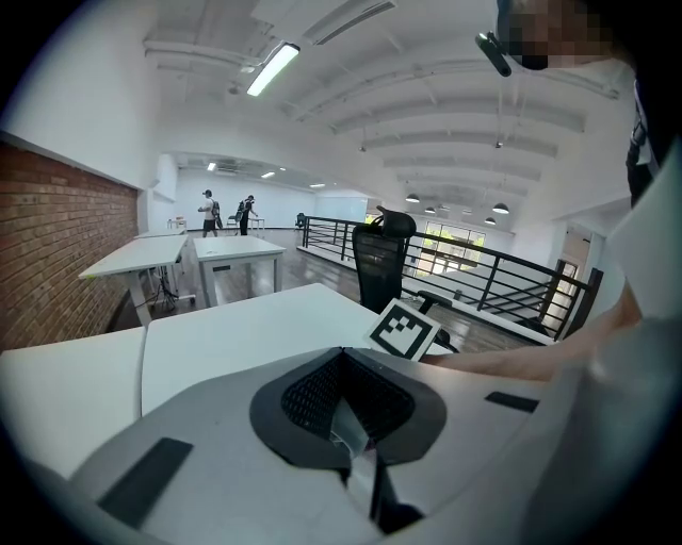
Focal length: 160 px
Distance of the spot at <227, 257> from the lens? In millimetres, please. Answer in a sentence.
The z-distance from the camera to the spot at <227, 257> is 866 mm.
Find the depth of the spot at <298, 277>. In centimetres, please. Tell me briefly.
The depth of the spot at <298, 277> is 269.1 cm.
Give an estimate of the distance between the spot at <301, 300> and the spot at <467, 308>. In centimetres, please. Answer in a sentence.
The vector from the spot at <301, 300> to the spot at <467, 308> has a length of 287.7 cm.
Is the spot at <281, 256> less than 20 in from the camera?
No.
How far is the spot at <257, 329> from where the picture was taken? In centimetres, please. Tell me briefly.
The spot at <257, 329> is at a depth of 36.3 cm.
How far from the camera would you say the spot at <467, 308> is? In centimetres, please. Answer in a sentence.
From the viewpoint of this photo, the spot at <467, 308> is 223.4 cm away.
